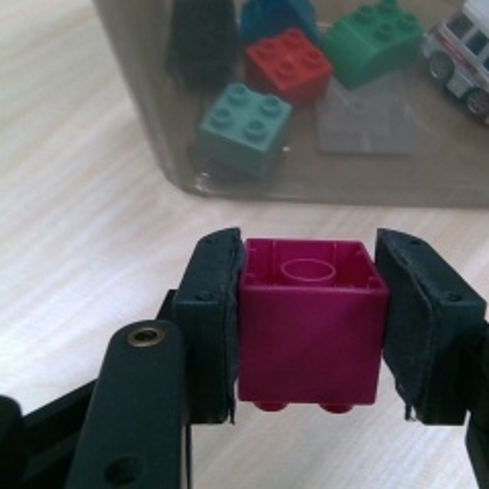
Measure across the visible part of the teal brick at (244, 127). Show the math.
Physical size ≈ 3.0 cm
Edges: (207, 111), (279, 143)
Apparent size = sqrt((279 - 207)^2 + (143 - 111)^2) = 79 px
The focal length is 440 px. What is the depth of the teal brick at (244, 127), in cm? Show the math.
Distance from the camera = focal length * physical size / apparent size = 440 * 3.0 / 79 = 16.7 cm
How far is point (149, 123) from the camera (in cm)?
16.2
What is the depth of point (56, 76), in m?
0.235
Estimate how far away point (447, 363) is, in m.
0.075
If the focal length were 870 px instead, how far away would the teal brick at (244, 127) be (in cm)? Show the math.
Distance from the camera = focal length * physical size / apparent size = 870 * 3.0 / 79 = 33.0 cm
